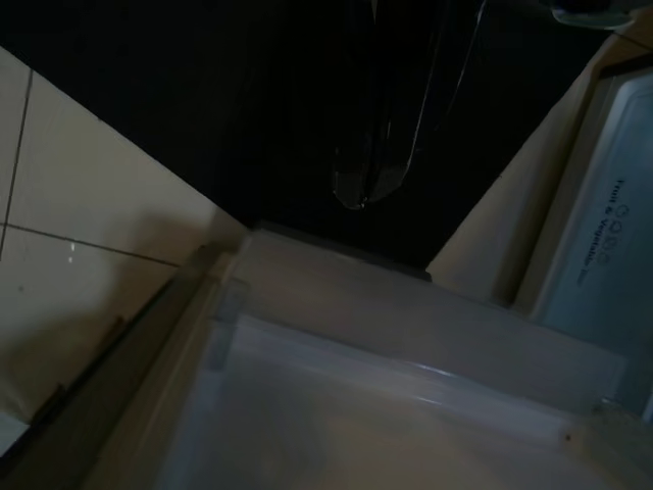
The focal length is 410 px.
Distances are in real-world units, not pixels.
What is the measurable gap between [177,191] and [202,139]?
9.2cm

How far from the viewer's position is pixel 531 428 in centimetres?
43.8

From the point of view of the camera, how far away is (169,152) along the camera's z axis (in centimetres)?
62.4

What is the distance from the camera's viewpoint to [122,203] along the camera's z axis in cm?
63.6

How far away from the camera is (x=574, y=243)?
2.232 ft

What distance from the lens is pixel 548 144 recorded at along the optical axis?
74.7cm

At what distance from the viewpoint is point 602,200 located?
65.8 cm

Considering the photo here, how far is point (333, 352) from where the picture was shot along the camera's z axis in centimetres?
39.7

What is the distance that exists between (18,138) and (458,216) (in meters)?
0.722

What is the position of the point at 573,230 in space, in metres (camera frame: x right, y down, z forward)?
(0.429, -0.040, 0.690)

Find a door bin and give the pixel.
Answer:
(388, 346)

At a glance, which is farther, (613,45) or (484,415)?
(613,45)

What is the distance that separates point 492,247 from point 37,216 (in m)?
0.784

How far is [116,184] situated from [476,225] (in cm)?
62.6

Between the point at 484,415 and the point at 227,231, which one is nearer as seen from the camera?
the point at 484,415

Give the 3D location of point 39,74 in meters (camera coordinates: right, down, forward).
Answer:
(-0.412, -0.259, 0.576)

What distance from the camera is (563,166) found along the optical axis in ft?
2.432
